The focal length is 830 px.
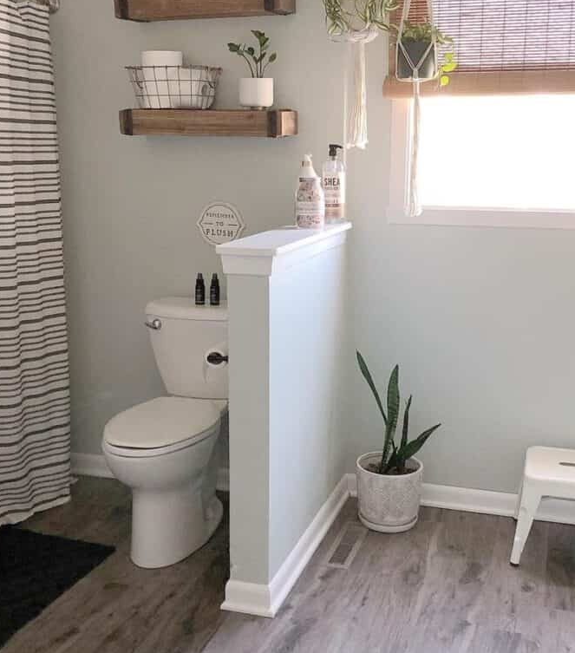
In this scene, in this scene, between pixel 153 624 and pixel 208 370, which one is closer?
pixel 153 624

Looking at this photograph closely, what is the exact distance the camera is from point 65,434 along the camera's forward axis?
3.23 m

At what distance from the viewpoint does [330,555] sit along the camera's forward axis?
2.79 meters

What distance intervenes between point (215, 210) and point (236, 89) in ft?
1.49

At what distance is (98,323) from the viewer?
338 cm

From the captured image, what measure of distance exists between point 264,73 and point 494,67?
0.82 metres

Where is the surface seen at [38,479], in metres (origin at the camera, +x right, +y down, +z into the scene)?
(-0.92, 0.57, 3.14)

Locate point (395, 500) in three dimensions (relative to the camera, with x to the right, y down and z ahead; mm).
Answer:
(374, 604, 2897)

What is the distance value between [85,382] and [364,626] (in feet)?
5.28

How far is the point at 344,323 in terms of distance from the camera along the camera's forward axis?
3.06 metres

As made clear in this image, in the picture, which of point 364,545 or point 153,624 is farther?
point 364,545

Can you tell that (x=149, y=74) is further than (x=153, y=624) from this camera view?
Yes

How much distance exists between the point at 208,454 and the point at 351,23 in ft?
4.83

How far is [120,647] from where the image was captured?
2.30 metres

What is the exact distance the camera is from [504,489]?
10.1ft

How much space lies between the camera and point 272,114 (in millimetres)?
2799

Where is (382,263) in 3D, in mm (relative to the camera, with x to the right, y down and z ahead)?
(352, -233, 3035)

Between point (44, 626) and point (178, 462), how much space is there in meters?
0.59

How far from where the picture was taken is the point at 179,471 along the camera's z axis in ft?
8.69

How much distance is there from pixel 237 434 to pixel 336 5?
4.47 ft

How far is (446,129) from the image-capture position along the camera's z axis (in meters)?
2.91
